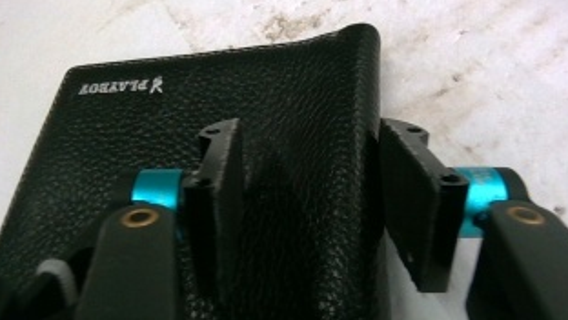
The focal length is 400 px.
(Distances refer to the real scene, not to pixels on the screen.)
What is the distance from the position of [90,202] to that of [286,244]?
5.4cm

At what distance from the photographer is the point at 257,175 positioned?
0.313 ft

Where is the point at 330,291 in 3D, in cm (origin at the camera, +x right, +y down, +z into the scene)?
(1.0, 2.9, 8.6)

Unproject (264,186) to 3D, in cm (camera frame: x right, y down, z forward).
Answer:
(-0.5, 0.6, 9.4)

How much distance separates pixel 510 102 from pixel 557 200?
1.23 inches

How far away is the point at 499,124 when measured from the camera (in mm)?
112

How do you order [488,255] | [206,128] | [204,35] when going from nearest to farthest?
[488,255] → [206,128] → [204,35]

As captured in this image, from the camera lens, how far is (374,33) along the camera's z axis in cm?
11.2

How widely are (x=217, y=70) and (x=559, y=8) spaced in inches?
4.29

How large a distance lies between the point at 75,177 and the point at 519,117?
12.9 cm

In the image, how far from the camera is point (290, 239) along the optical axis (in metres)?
0.087

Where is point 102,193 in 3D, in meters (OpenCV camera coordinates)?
(-0.047, 0.009, 0.101)

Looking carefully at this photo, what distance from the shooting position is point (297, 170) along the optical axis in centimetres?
9.3

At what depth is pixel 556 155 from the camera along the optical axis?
0.341ft

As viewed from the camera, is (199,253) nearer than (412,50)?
Yes

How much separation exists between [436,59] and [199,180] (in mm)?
91

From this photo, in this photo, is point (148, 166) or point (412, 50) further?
point (412, 50)

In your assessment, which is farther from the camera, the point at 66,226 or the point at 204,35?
the point at 204,35

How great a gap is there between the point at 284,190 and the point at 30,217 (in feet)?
0.242

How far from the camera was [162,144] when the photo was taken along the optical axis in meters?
0.106

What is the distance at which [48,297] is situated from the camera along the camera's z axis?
0.063 metres

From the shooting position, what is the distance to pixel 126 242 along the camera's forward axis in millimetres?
64

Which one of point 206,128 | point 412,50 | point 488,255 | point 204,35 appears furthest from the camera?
point 204,35
